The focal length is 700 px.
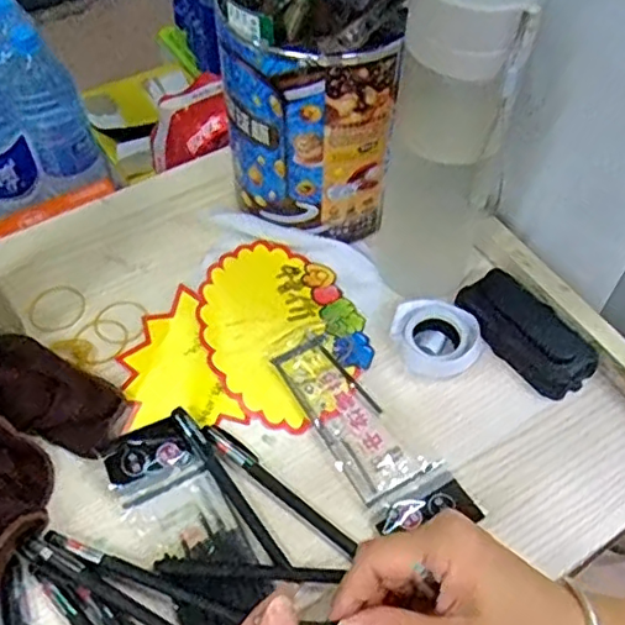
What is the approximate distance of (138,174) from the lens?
995mm

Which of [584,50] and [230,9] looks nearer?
[230,9]

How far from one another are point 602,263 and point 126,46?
5.162 feet

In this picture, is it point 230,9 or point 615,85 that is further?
point 615,85

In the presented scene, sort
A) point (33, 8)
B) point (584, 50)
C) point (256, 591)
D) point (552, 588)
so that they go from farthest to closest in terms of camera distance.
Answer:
1. point (33, 8)
2. point (584, 50)
3. point (256, 591)
4. point (552, 588)

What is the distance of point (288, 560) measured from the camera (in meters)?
0.433

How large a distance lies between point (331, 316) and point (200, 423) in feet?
0.412

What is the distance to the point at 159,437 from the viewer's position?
46.3 cm

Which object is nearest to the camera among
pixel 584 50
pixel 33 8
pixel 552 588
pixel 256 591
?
pixel 552 588

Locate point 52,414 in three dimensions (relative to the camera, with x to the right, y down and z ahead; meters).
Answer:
(-0.172, 0.067, 0.465)

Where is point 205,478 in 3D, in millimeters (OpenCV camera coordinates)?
(-69, 108, 455)

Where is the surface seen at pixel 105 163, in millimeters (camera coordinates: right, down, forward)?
(-297, -213, 1009)

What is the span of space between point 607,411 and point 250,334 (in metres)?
0.262

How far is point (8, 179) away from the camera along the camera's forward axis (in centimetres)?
95.5

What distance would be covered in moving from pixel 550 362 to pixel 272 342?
0.655 feet

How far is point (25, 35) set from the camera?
87.0 centimetres

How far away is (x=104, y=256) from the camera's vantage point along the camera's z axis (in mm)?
564

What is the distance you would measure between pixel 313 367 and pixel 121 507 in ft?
0.519

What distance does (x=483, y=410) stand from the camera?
1.615 ft

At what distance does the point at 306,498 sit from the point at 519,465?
14.5 cm

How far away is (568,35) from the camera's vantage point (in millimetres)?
485

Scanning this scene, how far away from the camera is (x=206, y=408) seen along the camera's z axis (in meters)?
0.487
